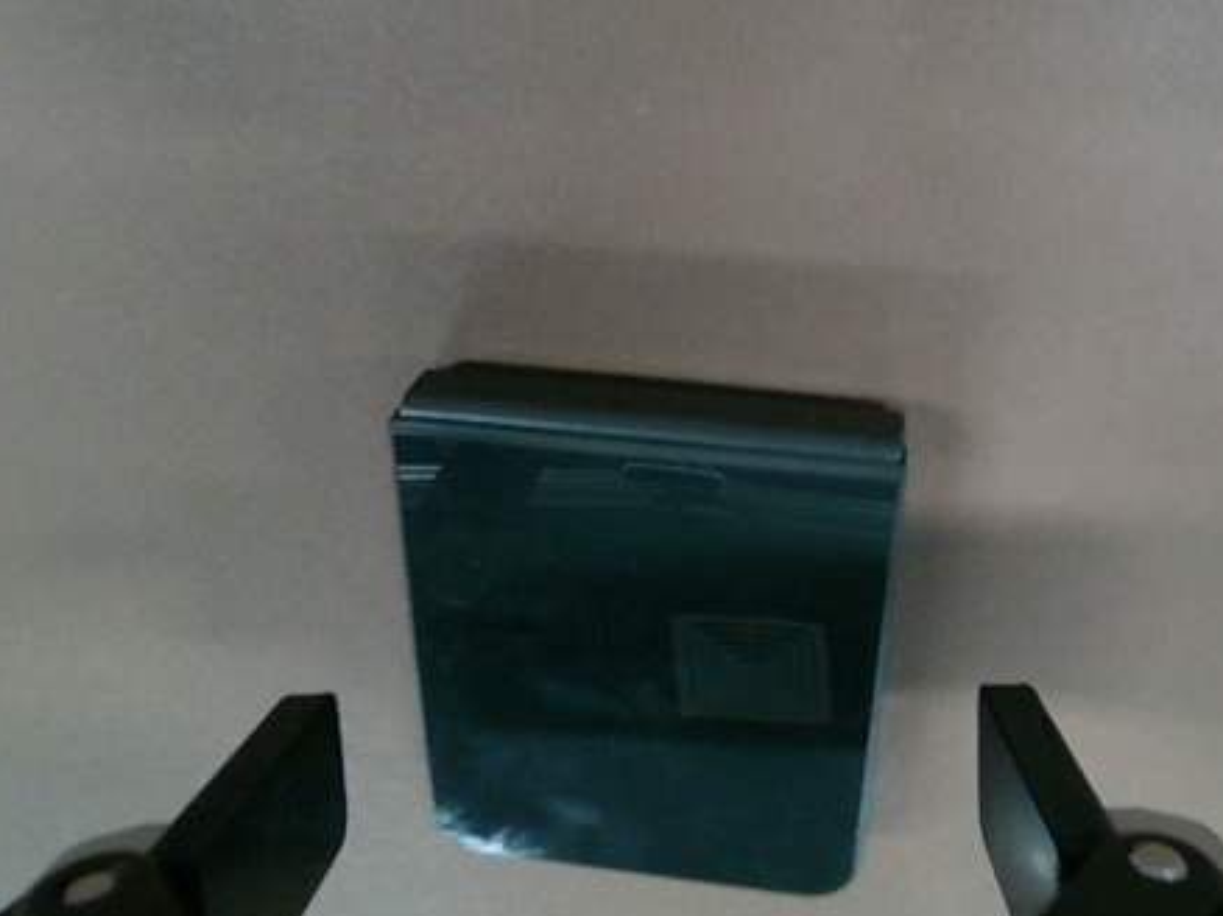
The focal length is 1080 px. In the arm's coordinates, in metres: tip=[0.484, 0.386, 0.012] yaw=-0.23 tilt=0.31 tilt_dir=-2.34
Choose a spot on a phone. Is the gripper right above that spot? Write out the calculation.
Phone: pixel (654, 615)
Spot straight below the gripper: (661, 707)
Gap right in the image ≈ 0.000 m
Gap up in the image ≈ 0.021 m
Image right, in the arm's axes = (cos(yaw), sin(yaw)) = (cos(-0.23), sin(-0.23)) = (0.974, -0.228)
Image up, in the arm's axes = (-sin(yaw), cos(yaw)) = (0.228, 0.974)
Move = gap right * image right + gap up * image up = 0.000 * (0.974, -0.228) + 0.021 * (0.228, 0.974) = (0.005, 0.020) m
Goal = tip + move = (0.484, 0.386) + (0.005, 0.020) = (0.489, 0.406) m
Length of the move = sqrt(0.005^2 + 0.020^2) = 0.021 m
Lined up (within 0.02 m)? 0.021 >= 0.02, so no
